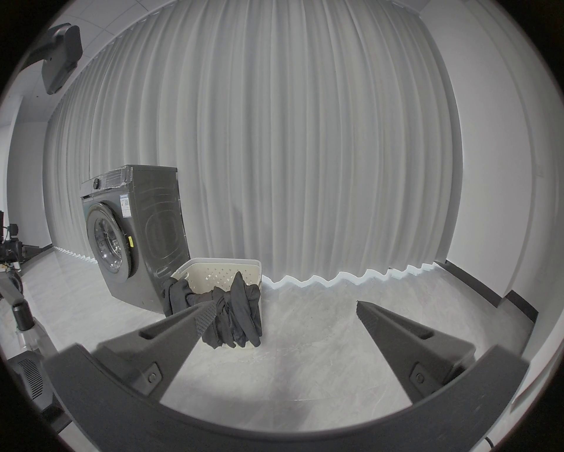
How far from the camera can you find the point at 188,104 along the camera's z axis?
744 mm

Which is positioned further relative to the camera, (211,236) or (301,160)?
(211,236)

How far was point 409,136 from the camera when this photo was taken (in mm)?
762

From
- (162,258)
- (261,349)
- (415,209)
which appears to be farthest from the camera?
(415,209)

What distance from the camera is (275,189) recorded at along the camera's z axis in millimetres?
877

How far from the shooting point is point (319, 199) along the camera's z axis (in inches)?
36.28

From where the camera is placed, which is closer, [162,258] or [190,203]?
[162,258]

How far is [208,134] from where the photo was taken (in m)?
0.788

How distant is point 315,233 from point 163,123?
4.332ft

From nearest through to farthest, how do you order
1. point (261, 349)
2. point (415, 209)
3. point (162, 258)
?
1. point (261, 349)
2. point (162, 258)
3. point (415, 209)

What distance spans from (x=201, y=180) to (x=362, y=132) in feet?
3.586

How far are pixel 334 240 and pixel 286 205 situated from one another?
1.232 ft

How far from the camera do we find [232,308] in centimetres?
44.9

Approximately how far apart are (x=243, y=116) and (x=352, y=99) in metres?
0.682

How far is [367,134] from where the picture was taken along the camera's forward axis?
796mm

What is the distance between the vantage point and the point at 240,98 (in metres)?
0.723

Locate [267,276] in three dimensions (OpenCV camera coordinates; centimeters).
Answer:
(-11.2, 37.0, 109.9)

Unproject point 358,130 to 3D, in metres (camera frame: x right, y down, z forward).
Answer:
(0.480, -0.597, 0.809)

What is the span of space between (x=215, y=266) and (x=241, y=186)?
47.2 centimetres

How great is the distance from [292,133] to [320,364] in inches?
46.21

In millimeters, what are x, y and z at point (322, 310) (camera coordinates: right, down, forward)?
(238, 493, 817)

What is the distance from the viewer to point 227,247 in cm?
105.6

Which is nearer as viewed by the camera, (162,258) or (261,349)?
(261,349)
